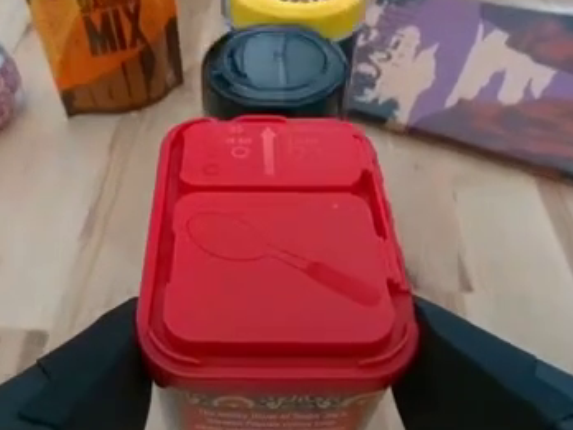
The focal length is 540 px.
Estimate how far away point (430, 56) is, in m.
0.328
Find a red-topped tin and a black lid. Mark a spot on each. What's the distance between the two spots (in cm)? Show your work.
Red-topped tin: at (277, 330), depth ≈ 8.4 cm
Black lid: at (277, 66), depth ≈ 15.7 cm
Gap across the image ≈ 6.4 cm
Depth gap = 15.7 − 8.4 = 7.3 cm
Straight-line distance = √(gap across the image² + depth gap²) = √(6.4² + 7.3²) = 9.7 cm
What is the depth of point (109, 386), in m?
0.073
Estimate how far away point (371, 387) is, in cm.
8.6
